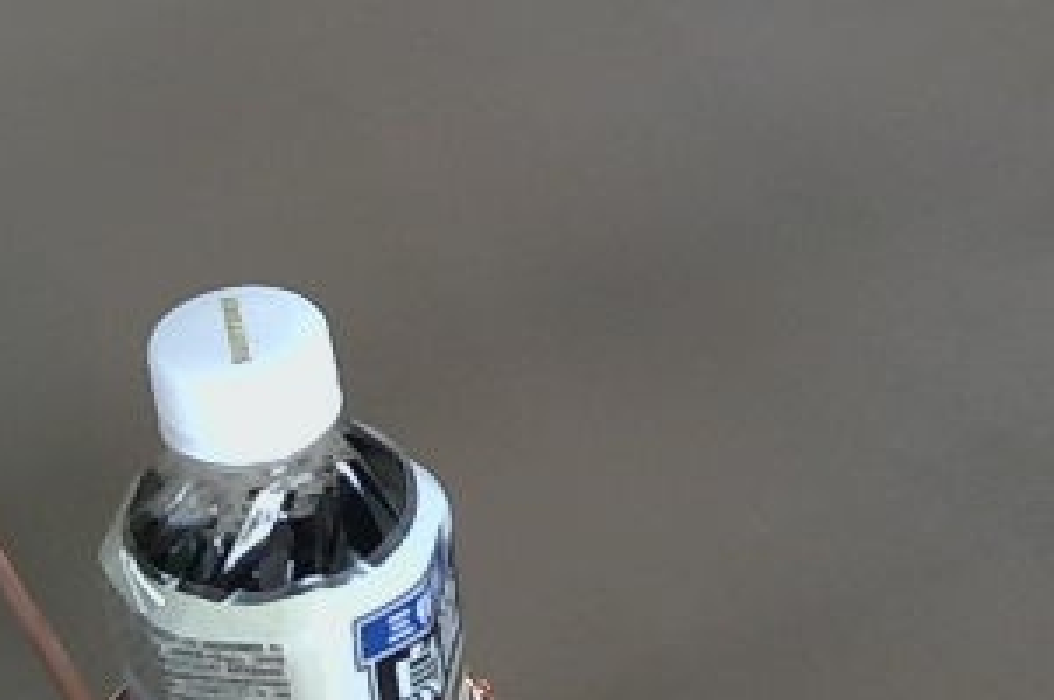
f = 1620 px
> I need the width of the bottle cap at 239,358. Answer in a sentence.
The width across the bottle cap at 239,358 works out to 29 millimetres.
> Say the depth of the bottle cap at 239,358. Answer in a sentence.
The bottle cap at 239,358 sits 254 millimetres from the camera.
